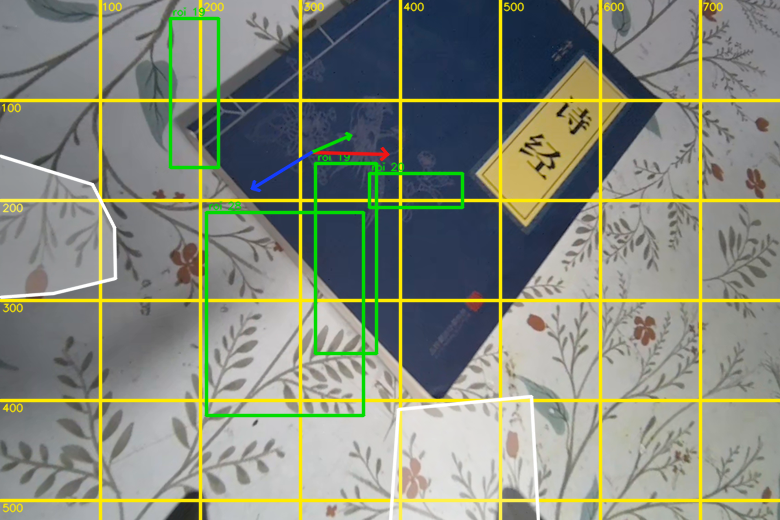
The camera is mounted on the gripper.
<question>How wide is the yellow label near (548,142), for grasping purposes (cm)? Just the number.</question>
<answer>3.1</answer>
